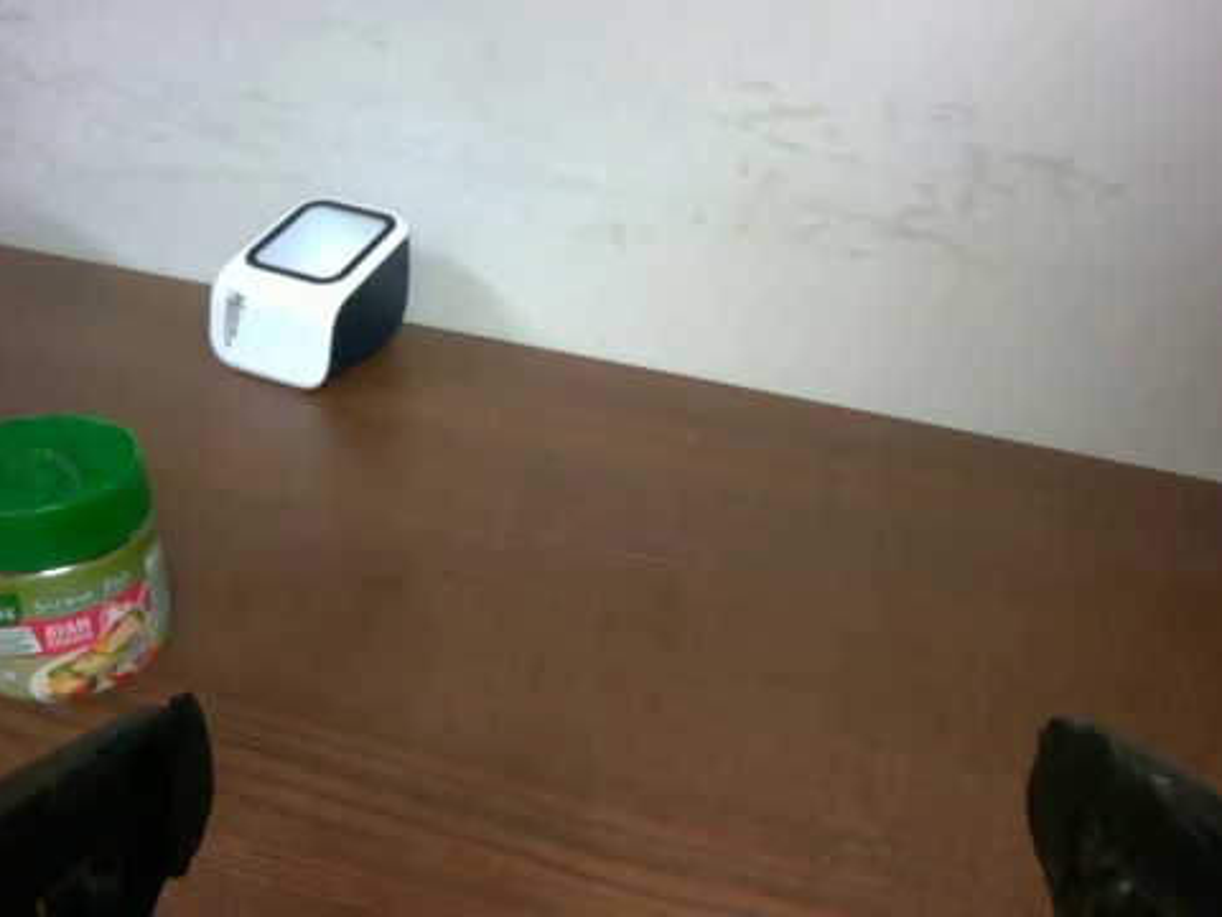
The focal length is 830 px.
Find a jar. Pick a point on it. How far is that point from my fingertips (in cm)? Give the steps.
Where the fingertips would meet: at (596, 759), depth ≈ 9.5 cm
Jar: at (31, 482), depth ≈ 26.8 cm
Forward = object depth − fingertip depth = 26.8 − 9.5 = 17.3 cm
Right of the fingertips ≈ -18.5 cm
Down from the fingertips ≈ -2.6 cm
Distance = √(forward² + right² + down²) = √(17.3² + (-18.5)² + (-2.6)²) = 25.5 cm
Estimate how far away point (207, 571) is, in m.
0.367
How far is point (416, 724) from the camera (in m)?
0.309
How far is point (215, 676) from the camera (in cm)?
31.5
